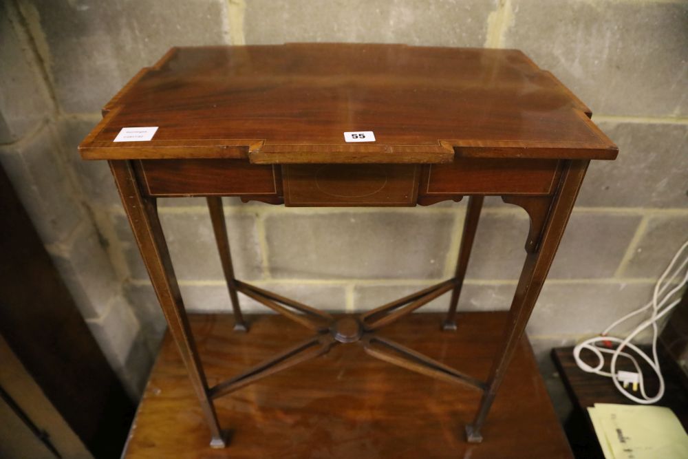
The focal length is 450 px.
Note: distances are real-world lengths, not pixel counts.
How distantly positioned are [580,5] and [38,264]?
1.26 metres

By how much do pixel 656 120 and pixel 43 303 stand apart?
1.44m

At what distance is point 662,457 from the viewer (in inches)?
44.3

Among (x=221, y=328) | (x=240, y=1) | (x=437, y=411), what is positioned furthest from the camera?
(x=221, y=328)

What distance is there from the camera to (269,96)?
71 cm

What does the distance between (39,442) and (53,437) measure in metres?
0.03

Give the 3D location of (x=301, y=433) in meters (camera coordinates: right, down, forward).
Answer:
(-0.10, 0.47, 1.03)

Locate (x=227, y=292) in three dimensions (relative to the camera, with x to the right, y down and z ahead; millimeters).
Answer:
(-341, 183, 1303)

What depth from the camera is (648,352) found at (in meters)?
1.37

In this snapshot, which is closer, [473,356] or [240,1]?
[240,1]

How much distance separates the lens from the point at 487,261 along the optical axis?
48.9 inches

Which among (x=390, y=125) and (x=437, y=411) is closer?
(x=390, y=125)

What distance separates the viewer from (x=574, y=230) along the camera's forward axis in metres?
1.18

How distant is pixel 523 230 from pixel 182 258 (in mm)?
925

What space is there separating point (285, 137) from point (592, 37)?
74 centimetres

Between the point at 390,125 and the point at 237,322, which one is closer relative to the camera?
the point at 390,125

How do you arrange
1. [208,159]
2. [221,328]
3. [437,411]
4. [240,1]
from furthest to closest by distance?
[221,328]
[437,411]
[240,1]
[208,159]

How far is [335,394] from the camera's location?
1.11 meters

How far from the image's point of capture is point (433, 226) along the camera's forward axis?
1.17 meters

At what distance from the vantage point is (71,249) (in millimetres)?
1047

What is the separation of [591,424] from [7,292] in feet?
4.61

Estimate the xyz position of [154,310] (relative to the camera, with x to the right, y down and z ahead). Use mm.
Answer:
(-563, 241, 1326)

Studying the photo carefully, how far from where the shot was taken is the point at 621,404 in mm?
1225
